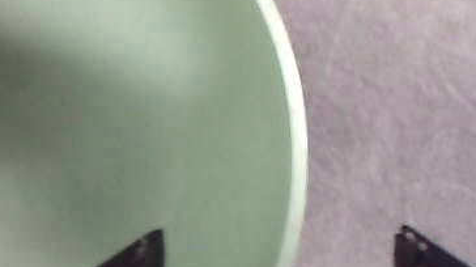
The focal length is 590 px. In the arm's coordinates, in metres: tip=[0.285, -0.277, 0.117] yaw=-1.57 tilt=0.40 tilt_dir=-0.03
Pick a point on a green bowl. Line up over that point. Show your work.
Green bowl: pixel (77, 81)
Spot straight below the gripper: (279, 238)
Gap right in the image ~ -0.073 m
Gap up in the image ~ 0.048 m
Image right, in the arm's axes = (cos(yaw), sin(yaw)) = (cos(-1.57), sin(-1.57)) = (0.001, -1.000)
Image up, in the arm's axes = (-sin(yaw), cos(yaw)) = (1.000, 0.001)
Move = gap right * image right + gap up * image up = -0.073 * (0.001, -1.000) + 0.048 * (1.000, 0.001) = (0.048, 0.073) m
Goal = tip + move = (0.285, -0.277) + (0.048, 0.073) = (0.333, -0.204) m
Length of the move = sqrt(0.048**2 + 0.073**2) = 0.087 m
Lined up before moving (within 0.02 m)? 0.087 >= 0.02, so no
